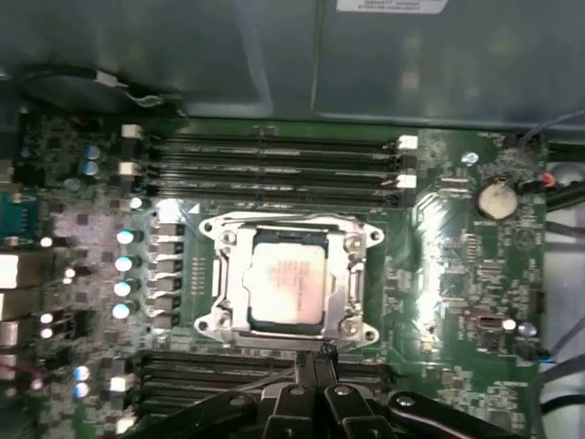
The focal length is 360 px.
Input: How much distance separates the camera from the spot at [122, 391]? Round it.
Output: 8 in.
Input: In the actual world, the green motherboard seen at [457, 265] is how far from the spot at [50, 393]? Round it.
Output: 10 in.
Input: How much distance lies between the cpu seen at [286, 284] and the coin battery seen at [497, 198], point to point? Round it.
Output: 5 in.
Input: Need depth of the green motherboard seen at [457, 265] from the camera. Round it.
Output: 8 in.
